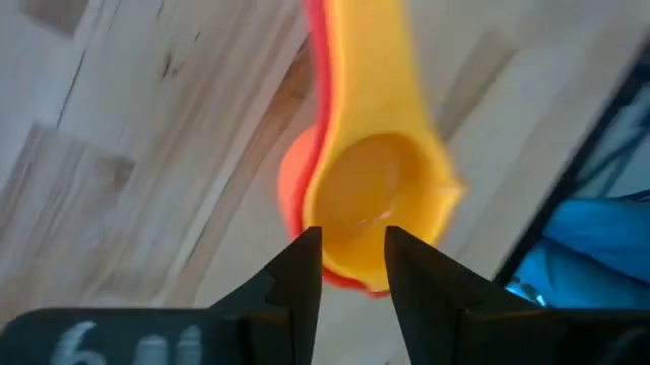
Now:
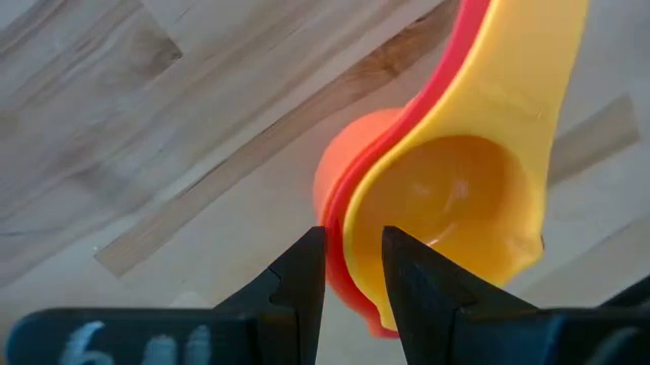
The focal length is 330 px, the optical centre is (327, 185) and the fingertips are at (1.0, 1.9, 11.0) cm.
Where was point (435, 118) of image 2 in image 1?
[338, 133]
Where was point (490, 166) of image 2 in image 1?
[397, 146]
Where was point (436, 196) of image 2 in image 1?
[372, 180]
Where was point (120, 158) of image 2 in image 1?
[127, 260]
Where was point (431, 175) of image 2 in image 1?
[362, 169]
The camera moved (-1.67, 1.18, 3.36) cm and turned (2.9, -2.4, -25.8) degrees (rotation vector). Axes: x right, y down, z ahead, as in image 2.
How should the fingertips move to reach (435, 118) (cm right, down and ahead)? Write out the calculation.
Match in image 1: (338, 133)
Lens distortion: small
With the camera's turn undone = (338, 133) rotated by (-2.9, 2.4, 25.8) degrees = (369, 162)
Parallax in x = 369 - 435 = -66 px
Pixels from centre = 369 - 327 = 42 px
Depth = (focal length · move right - pixels from centre · move ahead) / parallax = (330 · (-1.67) - 42 · 3.36) / (-66) = (-551.1 - 141.12) / (-66) = -692.22 / (-66) = 10.5 cm
Right of the camera = (x - centre x) · depth / focal length = (435 - 327) · 10.5 / 330 = 3.4 cm
Down from the camera = (y - centre y) · depth / focal length = (118 - 185) · 10.5 / 330 = -2.1 cm
From the fingertips = (right, down, depth) - fingertips = (3.4, -2.1, 10.5) - (1.0, 1.9, 11.0) = (2.4, -4.0, -0.5) cm
If I closed now, would that point be between the fingertips? no
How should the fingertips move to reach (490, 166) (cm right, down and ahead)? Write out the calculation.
Match in image 1: (397, 146)
Lens distortion: small
With the camera's turn undone = (397, 146) rotated by (-2.9, 2.4, 25.8) degrees = (417, 200)
Parallax in x = 417 - 490 = -73 px
Pixels from centre = 417 - 327 = 90 px
Depth = (focal length · move right - pixels from centre · move ahead) / parallax = (330 · (-1.67) - 90 · 3.36) / (-73) = (-551.1 - 302.4) / (-73) = -853.5 / (-73) = 11.7 cm
Right of the camera = (x - centre x) · depth / focal length = (490 - 327) · 11.7 / 330 = 5.8 cm
Down from the camera = (y - centre y) · depth / focal length = (166 - 185) · 11.7 / 330 = -0.7 cm
From the fingertips = (right, down, depth) - fingertips = (5.8, -0.7, 11.7) - (1.0, 1.9, 11.0) = (4.8, -2.6, 0.7) cm
If I closed now, would that point be between the fingertips? no
